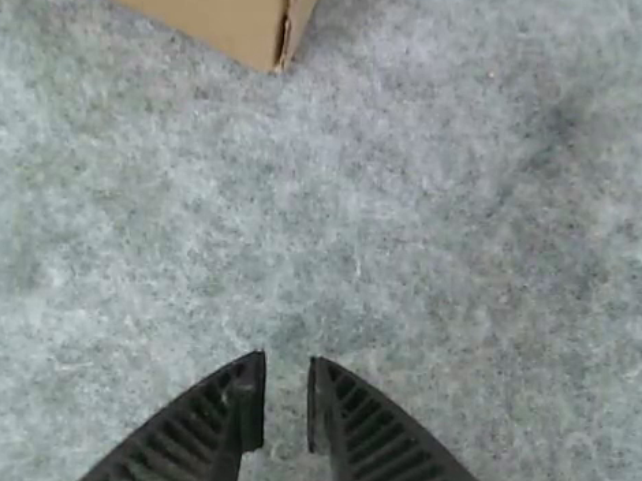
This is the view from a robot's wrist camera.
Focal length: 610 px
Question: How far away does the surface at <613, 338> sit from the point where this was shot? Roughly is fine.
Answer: 166 millimeters, roughly.

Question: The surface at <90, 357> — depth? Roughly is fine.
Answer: Roughly 154 millimeters from the viewpoint.

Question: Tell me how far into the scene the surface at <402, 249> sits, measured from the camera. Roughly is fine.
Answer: 166 millimeters from the camera.

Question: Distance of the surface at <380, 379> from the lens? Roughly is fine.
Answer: 158 millimeters from the camera.

